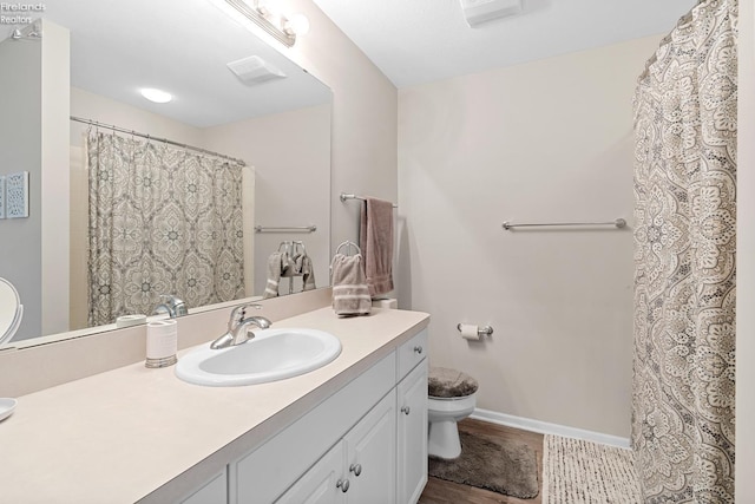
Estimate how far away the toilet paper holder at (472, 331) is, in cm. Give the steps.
Opposite edges: (456, 328), (493, 331)
True span ≈ 23.8 cm
Span in the image = √((493 - 456)² + (331 - 328)²) = 37 px
Focal length ≈ 350 px
Depth = focal length × true span / span in the image = 350 × 23.8 / 37 = 225.1 cm
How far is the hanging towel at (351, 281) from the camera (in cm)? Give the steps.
Opposite edges: (346, 255), (351, 315)
True span ≈ 28.1 cm
Span in the image = √((351 - 346)² + (315 - 255)²) = 60 px
Depth = focal length × true span / span in the image = 350 × 28.1 / 60 = 163.9 cm
